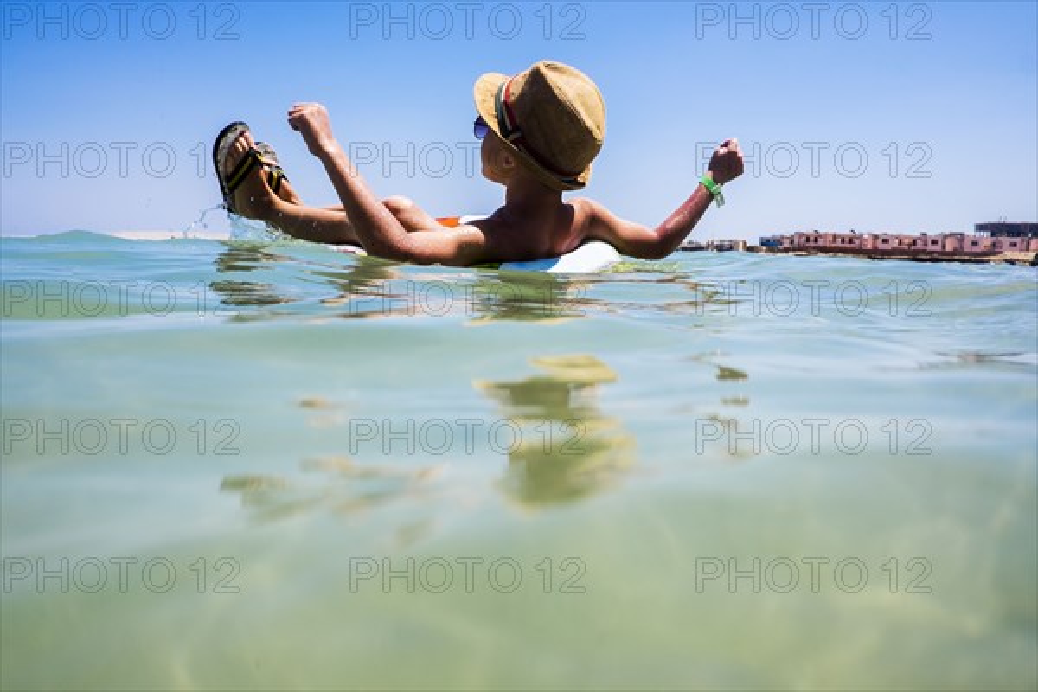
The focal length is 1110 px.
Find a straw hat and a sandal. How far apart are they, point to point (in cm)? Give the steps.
Straw hat: at (547, 120), depth ≈ 198.1 cm
Sandal: at (244, 163), depth ≈ 217.1 cm
Offset across the image ≈ 58.7 cm
Depth offset = 217.1 − 198.1 = 19.0 cm
Total distance = √(offset across the image² + depth offset²) = √(58.7² + 19.0²) = 61.7 cm
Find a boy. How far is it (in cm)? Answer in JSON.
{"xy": [514, 154], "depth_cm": 202.2}
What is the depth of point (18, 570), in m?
0.969
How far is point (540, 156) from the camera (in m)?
2.018
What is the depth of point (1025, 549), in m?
1.002
